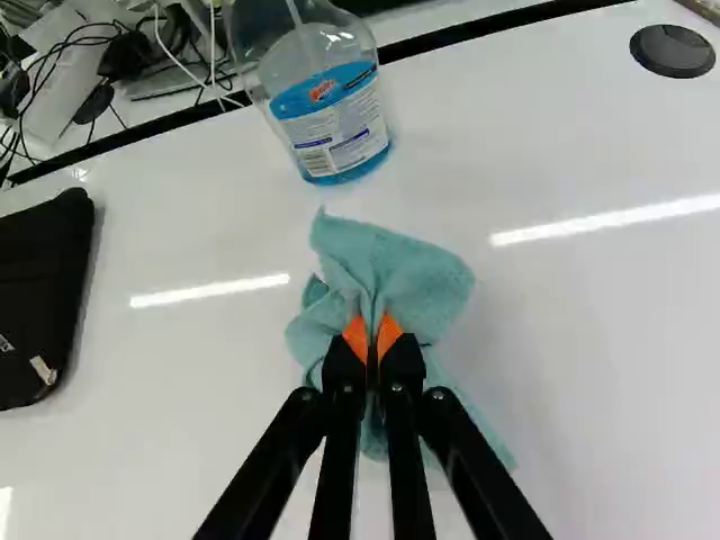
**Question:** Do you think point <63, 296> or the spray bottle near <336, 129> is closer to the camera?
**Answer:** The spray bottle near <336, 129>

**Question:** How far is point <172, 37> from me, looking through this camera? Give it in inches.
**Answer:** 14.2 in

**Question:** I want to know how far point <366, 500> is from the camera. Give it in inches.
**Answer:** 8.3 in

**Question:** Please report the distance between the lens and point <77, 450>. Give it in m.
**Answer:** 0.272 m

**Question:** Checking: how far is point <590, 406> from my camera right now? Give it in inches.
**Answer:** 8.1 in

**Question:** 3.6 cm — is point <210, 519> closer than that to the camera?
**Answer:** Nope

